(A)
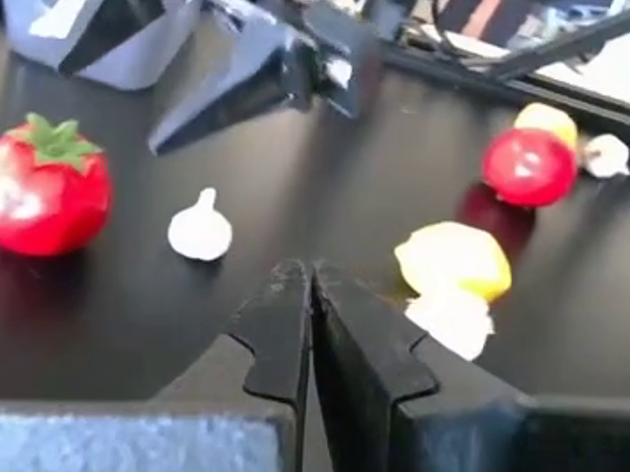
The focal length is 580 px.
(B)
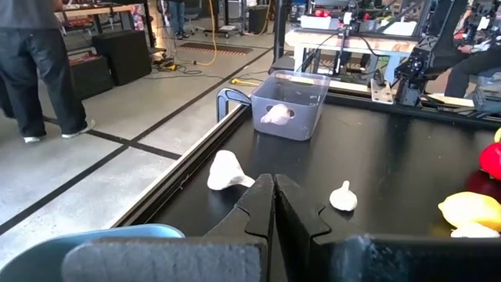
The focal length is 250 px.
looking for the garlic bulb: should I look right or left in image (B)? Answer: right
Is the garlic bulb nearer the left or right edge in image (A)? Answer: left
